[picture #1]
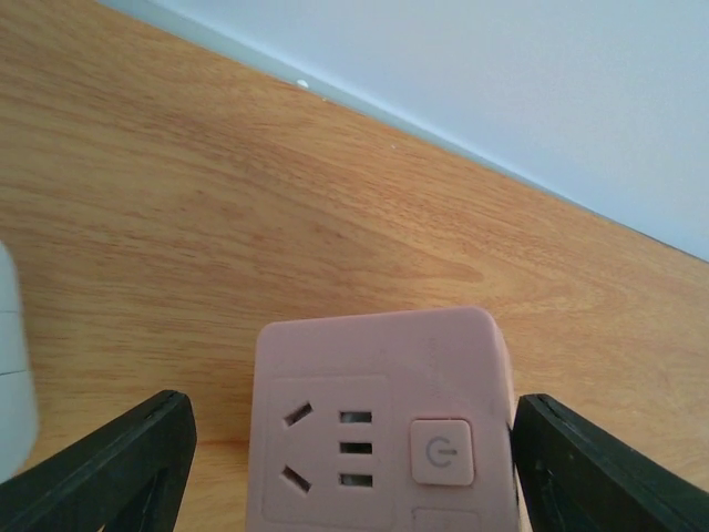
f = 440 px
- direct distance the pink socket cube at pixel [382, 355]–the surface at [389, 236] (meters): 0.111
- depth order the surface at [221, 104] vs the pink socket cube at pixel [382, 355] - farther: surface at [221, 104]
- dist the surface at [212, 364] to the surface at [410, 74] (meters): 0.160
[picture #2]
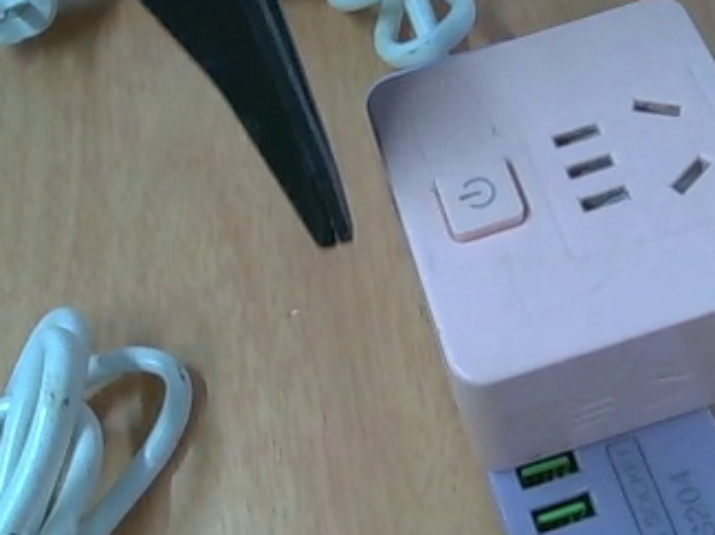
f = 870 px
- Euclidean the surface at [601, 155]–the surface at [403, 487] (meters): 0.105
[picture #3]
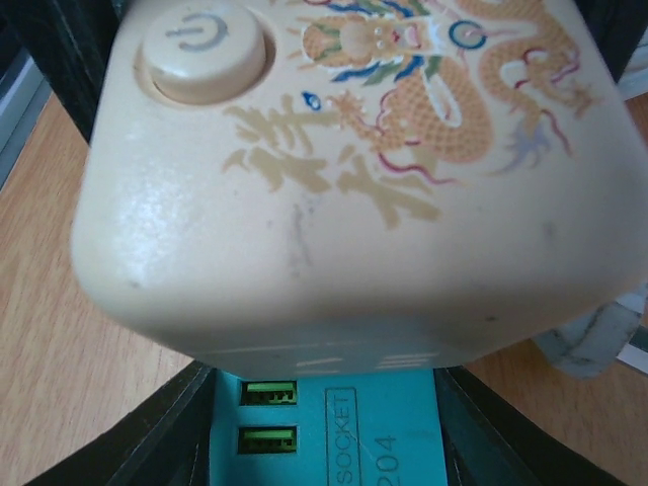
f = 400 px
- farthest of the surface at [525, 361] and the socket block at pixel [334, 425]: surface at [525, 361]
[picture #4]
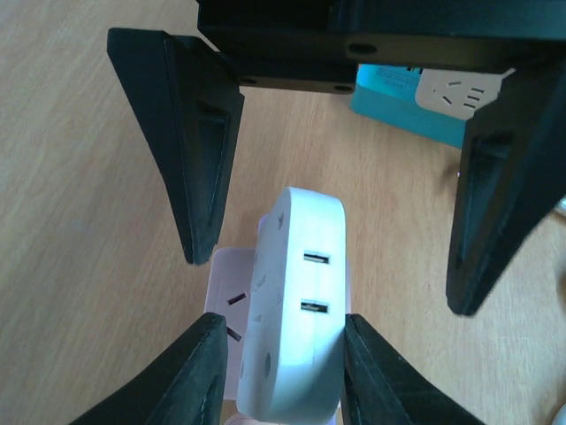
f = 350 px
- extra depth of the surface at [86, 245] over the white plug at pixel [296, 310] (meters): 0.173
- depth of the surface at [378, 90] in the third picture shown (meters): 0.039
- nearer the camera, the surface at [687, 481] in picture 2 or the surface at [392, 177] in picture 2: surface at [392, 177] in picture 2
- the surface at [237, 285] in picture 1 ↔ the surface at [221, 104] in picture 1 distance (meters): 0.071
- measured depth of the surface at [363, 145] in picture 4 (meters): 0.278
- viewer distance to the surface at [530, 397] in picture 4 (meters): 0.195
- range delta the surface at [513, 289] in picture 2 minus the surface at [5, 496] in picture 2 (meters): -0.056
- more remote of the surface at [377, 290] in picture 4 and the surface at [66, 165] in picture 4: surface at [66, 165] in picture 4
